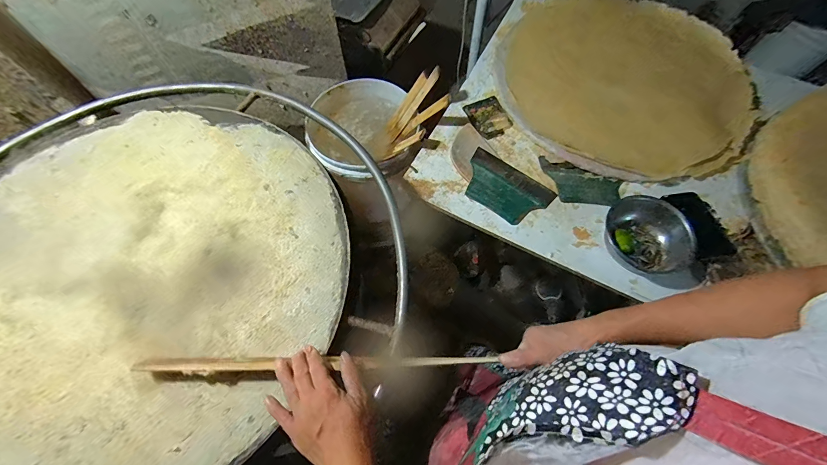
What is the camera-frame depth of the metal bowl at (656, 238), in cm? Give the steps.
Edge pixels: (604, 233), (695, 234)
Real span across the line of sight ~ 18.3 cm
Span in pixels = sqrt((695 - 604)**2 + (234 - 233)**2) = 91 px
Focal length ~ 350 px
Distance = focal length * real span / span in pixels = 350 * 18.3 / 91 = 70.4 cm
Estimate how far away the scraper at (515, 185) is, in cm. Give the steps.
Edge pixels: (470, 159), (547, 206)
Real span across the line of sight ~ 19.9 cm
Span in pixels = sqrt((547 - 470)**2 + (206 - 159)**2) = 90 px
Distance = focal length * real span / span in pixels = 350 * 19.9 / 90 = 77.4 cm
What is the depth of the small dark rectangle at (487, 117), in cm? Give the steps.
Edge pixels: (478, 100), (497, 136)
Real span across the line of sight ~ 10.1 cm
Span in pixels = sqrt((497 - 478)**2 + (136 - 100)**2) = 41 px
Distance = focal length * real span / span in pixels = 350 * 10.1 / 41 = 86.2 cm
